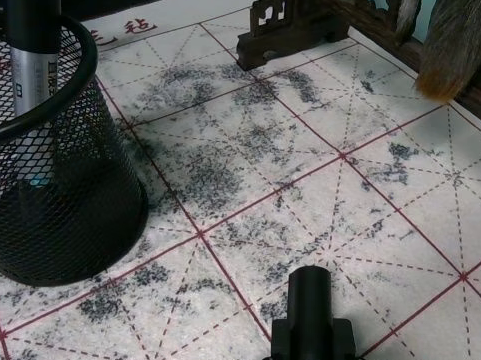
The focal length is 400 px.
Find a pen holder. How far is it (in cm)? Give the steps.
Pixel: (53, 231)
Opposite edges: (61, 27), (61, 284)
Apparent span = 284 − 27 = 257 px
True span ≈ 11.8 cm
Depth = focal length × true span ÷ apparent span = 400 × 11.8 ÷ 257 = 18.4 cm
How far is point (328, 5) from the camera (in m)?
0.27
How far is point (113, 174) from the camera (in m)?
0.18
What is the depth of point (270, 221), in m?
0.22
